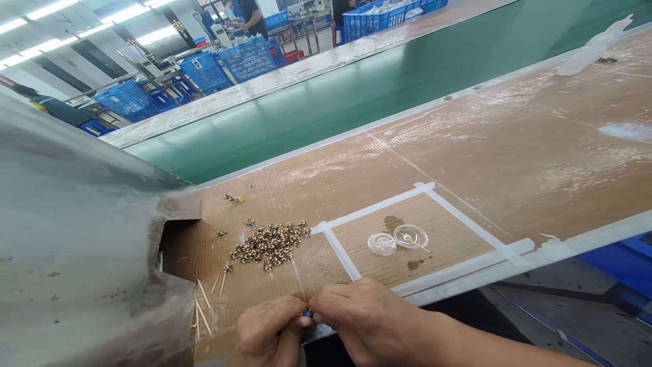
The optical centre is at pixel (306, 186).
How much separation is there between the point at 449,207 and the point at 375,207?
10.7 cm

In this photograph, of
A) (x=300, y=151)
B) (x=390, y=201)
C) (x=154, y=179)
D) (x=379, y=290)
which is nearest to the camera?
(x=379, y=290)

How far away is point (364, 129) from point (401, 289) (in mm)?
429

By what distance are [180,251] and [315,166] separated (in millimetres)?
372

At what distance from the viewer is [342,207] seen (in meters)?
0.30

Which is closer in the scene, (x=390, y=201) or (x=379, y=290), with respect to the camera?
(x=379, y=290)

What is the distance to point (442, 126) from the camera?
14.24 inches

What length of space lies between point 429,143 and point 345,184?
21.4 centimetres

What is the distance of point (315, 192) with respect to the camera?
1.093ft

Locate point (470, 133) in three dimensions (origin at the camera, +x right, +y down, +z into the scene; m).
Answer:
(0.336, -0.144, 0.333)

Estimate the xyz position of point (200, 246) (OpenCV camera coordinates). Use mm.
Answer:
(-216, 159, 327)

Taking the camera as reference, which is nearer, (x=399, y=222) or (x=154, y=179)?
(x=399, y=222)

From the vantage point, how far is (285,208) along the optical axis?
32.7cm

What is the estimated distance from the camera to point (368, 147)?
377 millimetres

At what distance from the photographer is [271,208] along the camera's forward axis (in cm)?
33.6

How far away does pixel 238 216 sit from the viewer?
0.35 metres

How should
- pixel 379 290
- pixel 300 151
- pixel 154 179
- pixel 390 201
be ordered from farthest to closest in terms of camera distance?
pixel 300 151
pixel 154 179
pixel 390 201
pixel 379 290

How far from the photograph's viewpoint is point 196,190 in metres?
0.42

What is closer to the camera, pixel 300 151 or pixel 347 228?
pixel 347 228

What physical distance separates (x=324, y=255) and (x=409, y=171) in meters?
0.25

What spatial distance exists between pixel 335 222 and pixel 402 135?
0.999 ft

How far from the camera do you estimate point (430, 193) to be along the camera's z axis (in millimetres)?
274

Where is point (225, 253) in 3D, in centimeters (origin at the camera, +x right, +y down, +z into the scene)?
(-15.3, 16.5, 30.1)
